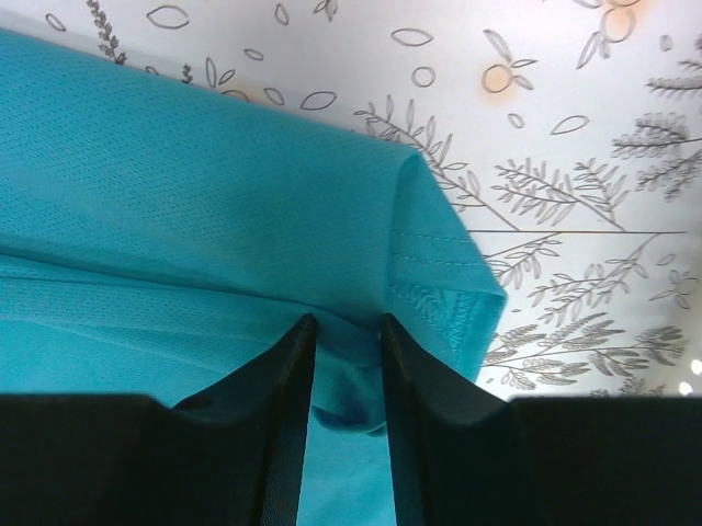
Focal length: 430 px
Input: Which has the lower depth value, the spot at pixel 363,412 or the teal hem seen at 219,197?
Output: teal hem seen at 219,197
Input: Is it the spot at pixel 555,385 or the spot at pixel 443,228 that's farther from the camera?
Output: spot at pixel 555,385
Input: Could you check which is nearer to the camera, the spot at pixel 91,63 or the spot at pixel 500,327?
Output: spot at pixel 91,63
